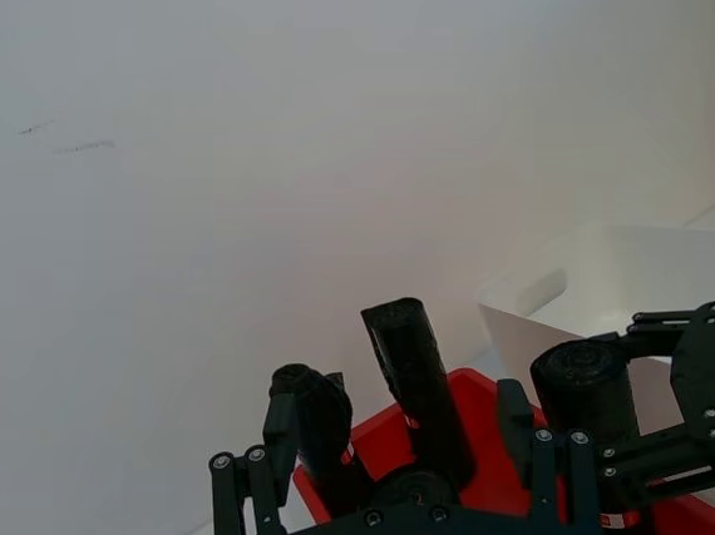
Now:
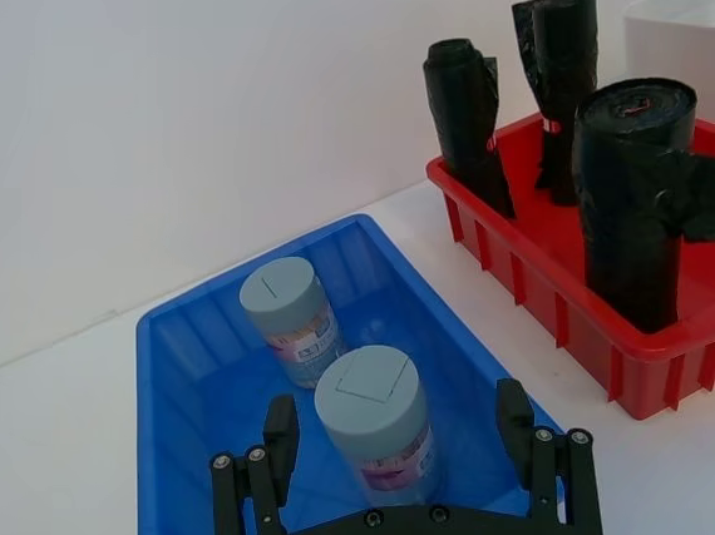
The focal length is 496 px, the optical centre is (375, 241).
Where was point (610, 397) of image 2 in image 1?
out of view
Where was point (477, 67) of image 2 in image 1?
[320, 390]
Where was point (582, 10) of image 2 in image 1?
[413, 326]
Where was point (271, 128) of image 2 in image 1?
[142, 436]
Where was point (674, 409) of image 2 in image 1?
out of view
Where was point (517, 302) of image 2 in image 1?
out of view
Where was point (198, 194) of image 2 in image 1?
[57, 519]
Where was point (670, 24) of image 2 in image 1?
[505, 313]
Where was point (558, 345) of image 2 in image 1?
out of view
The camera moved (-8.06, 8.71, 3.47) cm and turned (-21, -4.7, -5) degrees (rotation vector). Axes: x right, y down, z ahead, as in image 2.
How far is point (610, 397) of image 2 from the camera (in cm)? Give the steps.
In image 1: out of view, so can't triangulate
Depth ≈ 26.9 cm
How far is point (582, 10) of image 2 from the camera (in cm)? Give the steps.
In image 1: (413, 326)
Lens distortion: small
With the camera's turn undone = (413, 326) rotated by (21, 4.7, 5) degrees = (455, 147)
Disparity in y = 147 − 10 = 137 px
Pixels from centre = 147 − 241 = -94 px
Depth = (focal length × move down − pixels from centre × move ahead) ÷ disparity = (496 × 8.71 − (-94) × 3.47) ÷ 137 = (4320.16 − (-326.18)) ÷ 137 = 4646.34 ÷ 137 = 33.9 cm
